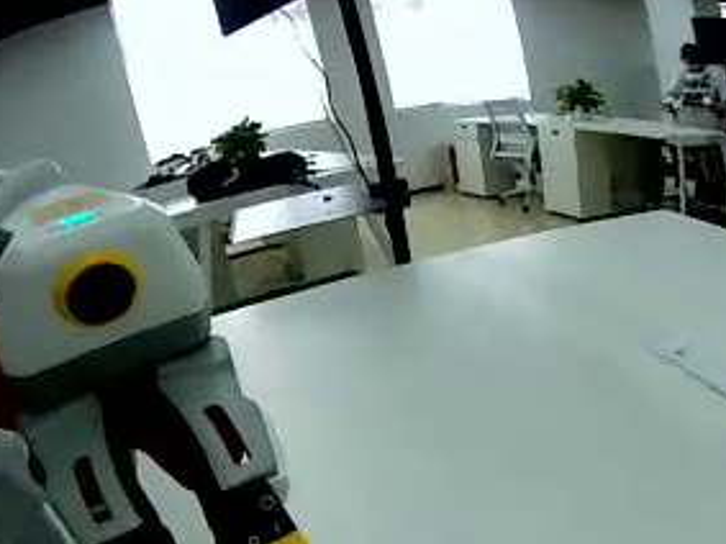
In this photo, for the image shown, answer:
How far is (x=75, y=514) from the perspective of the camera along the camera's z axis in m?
0.141

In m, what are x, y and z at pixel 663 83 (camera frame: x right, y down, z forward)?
(3.181, -2.173, 4.904)

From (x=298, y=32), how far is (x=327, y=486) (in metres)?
4.543

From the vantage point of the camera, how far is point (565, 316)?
67.6 cm

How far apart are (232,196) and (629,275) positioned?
1759mm

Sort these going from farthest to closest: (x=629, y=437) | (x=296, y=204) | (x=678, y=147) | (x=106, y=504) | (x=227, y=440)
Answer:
(x=678, y=147) > (x=296, y=204) > (x=629, y=437) > (x=227, y=440) > (x=106, y=504)

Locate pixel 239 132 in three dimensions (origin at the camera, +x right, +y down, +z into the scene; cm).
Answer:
(-69.9, -86.1, 313.6)

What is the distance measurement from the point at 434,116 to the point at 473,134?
0.523 meters

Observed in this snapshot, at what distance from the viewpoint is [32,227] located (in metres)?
0.151

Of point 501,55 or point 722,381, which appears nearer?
point 722,381

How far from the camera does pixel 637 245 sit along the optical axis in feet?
3.070

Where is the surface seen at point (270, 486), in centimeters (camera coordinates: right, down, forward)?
(-2.9, 6.9, 16.4)

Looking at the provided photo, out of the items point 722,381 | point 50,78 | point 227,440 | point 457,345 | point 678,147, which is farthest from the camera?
point 50,78

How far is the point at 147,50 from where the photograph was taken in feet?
13.345

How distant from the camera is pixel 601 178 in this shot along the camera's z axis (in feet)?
12.455

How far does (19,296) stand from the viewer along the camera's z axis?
0.465 feet

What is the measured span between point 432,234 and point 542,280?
10.513ft

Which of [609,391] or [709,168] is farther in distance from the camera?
[709,168]

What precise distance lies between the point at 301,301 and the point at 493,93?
4.995 m

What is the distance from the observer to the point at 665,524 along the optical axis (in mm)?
327

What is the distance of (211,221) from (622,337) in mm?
1866

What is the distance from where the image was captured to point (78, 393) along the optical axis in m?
0.173

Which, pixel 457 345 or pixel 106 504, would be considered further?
pixel 457 345
